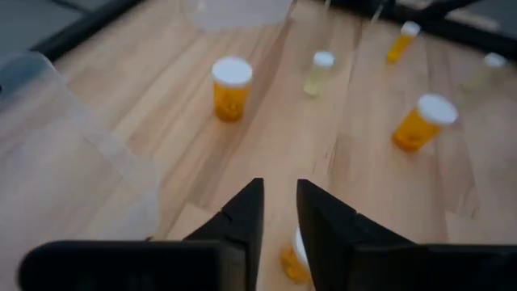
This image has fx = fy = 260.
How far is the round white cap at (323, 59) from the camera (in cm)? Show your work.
Actual size: about 2.8 cm
Opposite edges: (313, 59), (334, 59)
Size in the image = 334 - 313 = 21 px
Depth = focal length * actual size / size in the image = 260 * 2.8 / 21 = 34.7 cm
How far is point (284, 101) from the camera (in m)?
0.368
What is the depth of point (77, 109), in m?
0.304
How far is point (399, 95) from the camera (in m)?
0.418
